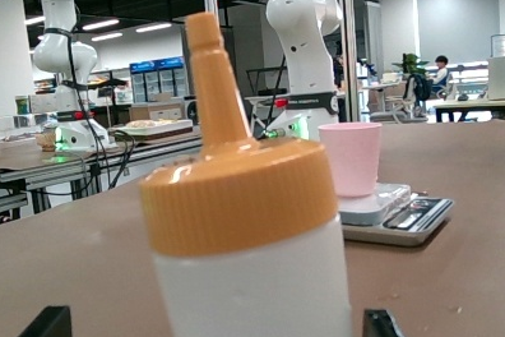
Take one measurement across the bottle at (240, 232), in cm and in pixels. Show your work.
Real size ≈ 5.1 cm
Endpoints: (152, 248), (337, 216)
Apparent size = √((337 - 152)² + (248 - 216)²) = 188 px
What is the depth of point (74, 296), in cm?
45.6
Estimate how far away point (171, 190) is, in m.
0.127
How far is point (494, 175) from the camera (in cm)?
81.2
